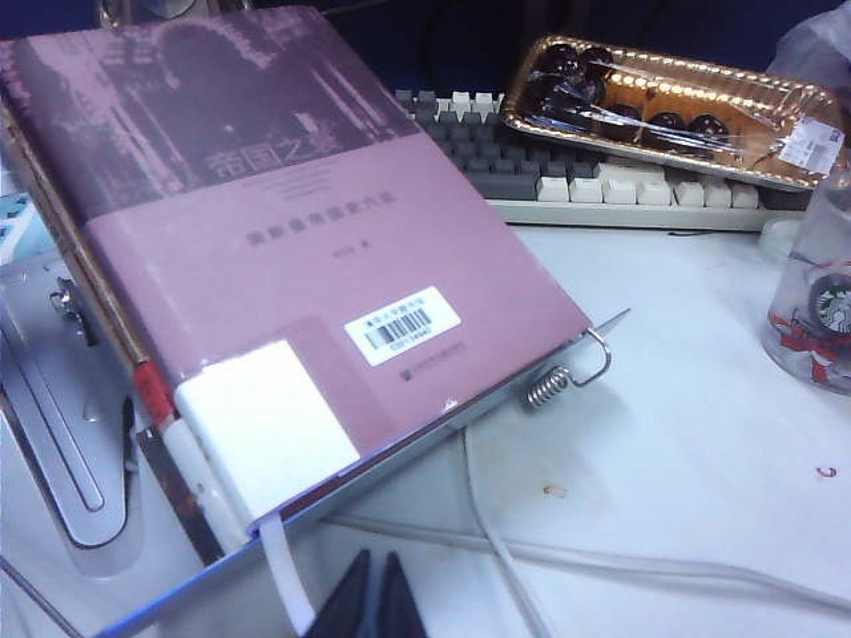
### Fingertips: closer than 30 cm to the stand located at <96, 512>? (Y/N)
Y.

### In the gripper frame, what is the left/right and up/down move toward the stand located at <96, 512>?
Left: 12.5 cm; down: 10.2 cm.

